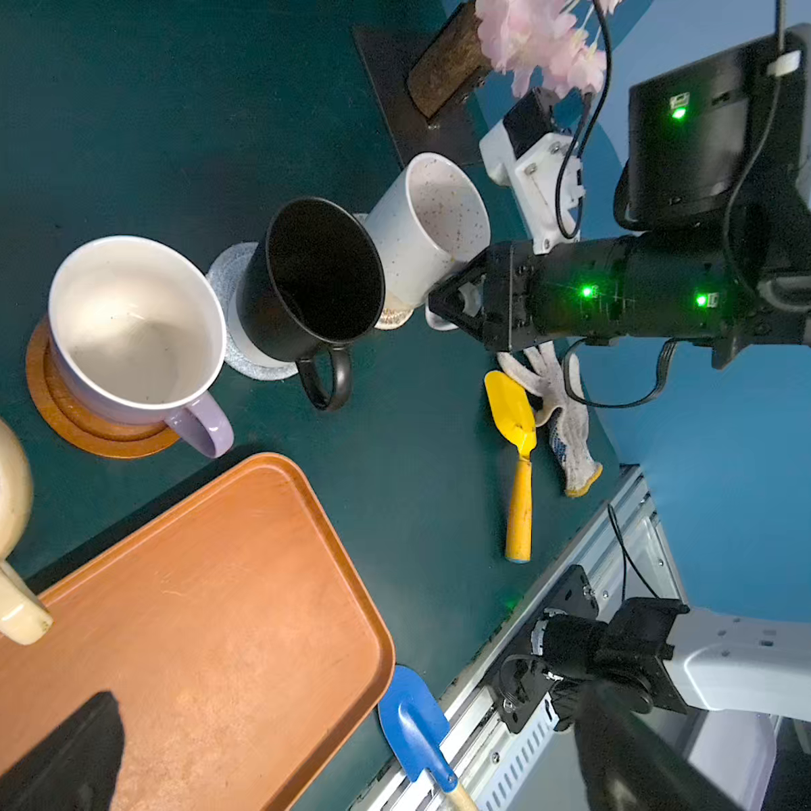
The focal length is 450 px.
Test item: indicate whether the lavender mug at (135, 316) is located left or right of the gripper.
From what I can see, left.
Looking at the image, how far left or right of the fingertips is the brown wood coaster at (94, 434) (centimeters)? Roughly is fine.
From here, 16 cm to the left.
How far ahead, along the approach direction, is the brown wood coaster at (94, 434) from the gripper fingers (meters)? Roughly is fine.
0.20 m more.
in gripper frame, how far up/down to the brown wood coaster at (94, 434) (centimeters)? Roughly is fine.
Go 5 cm down.
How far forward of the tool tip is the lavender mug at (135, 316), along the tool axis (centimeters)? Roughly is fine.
Roughly 22 cm.
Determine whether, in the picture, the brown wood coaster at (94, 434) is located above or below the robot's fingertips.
In the picture, the brown wood coaster at (94, 434) is above the robot's fingertips.
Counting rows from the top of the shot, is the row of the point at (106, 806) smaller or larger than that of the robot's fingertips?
The row number is larger for the point at (106, 806).
